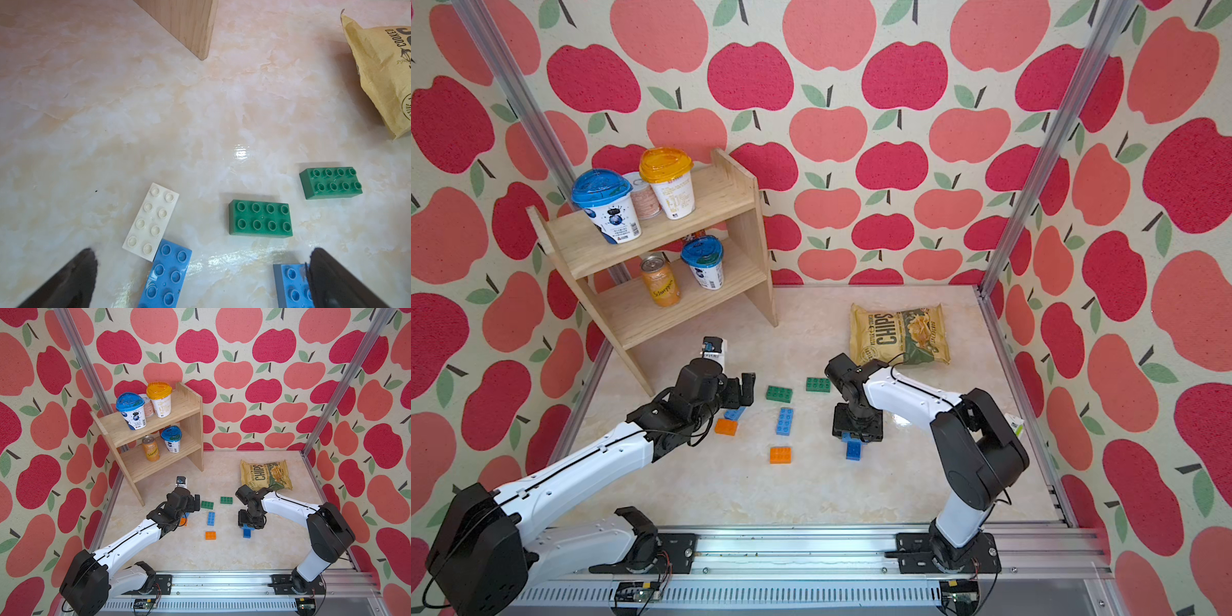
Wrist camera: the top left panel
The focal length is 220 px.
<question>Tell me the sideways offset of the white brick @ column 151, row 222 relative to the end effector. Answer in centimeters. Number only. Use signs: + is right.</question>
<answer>-5.2</answer>
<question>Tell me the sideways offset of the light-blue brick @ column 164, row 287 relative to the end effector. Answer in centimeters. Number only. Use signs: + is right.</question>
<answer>-3.6</answer>
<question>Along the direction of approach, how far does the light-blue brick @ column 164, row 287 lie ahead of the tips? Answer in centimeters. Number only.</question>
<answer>5.6</answer>
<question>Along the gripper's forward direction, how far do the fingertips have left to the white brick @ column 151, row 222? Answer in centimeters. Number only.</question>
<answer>9.8</answer>
